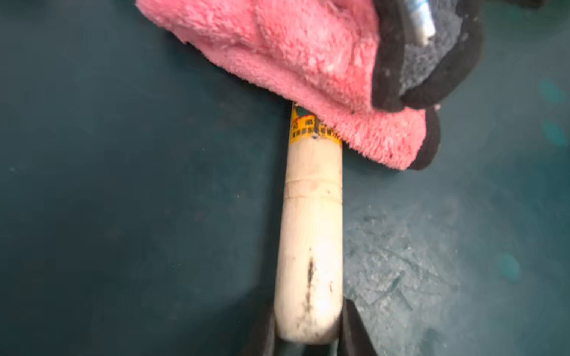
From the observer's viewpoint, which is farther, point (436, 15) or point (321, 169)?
point (321, 169)

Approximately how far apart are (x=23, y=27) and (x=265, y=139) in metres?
0.116

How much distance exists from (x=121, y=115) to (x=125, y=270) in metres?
0.061

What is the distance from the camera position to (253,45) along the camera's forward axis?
91 mm

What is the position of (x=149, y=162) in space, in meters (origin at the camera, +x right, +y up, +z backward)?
(-0.056, 0.006, -0.110)

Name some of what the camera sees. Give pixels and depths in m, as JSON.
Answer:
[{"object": "pink fuzzy rag", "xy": [279, 47], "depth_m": 0.083}]

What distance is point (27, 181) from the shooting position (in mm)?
104

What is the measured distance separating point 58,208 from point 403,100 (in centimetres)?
12.8

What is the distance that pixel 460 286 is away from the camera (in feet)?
0.344

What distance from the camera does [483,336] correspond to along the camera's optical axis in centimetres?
10.0

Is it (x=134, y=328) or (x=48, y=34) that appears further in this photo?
(x=48, y=34)

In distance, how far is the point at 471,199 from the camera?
11.7cm

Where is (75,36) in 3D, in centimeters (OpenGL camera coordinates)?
(-9.5, 6.1, -12.4)

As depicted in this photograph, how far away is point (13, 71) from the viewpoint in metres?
0.116

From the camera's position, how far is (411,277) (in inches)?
4.12

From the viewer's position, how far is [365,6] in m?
0.073

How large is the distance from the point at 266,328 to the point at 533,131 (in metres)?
0.171
